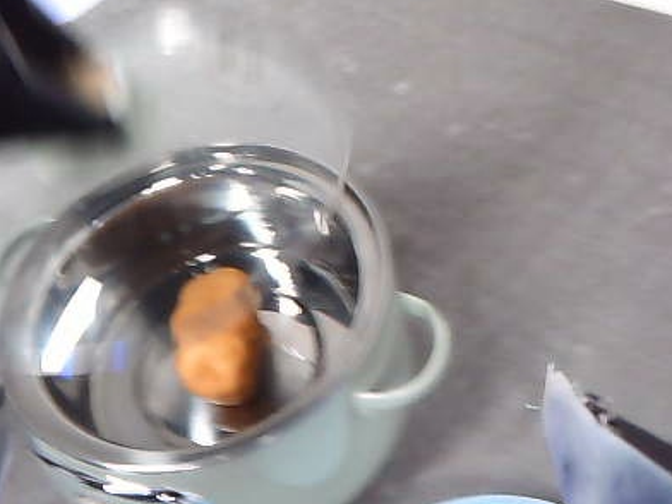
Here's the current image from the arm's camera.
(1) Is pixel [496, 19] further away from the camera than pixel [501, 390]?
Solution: Yes.
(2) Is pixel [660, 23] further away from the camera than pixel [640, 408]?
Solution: Yes.
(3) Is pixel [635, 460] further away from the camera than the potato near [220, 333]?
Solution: No.
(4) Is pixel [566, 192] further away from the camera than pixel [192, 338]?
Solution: Yes.
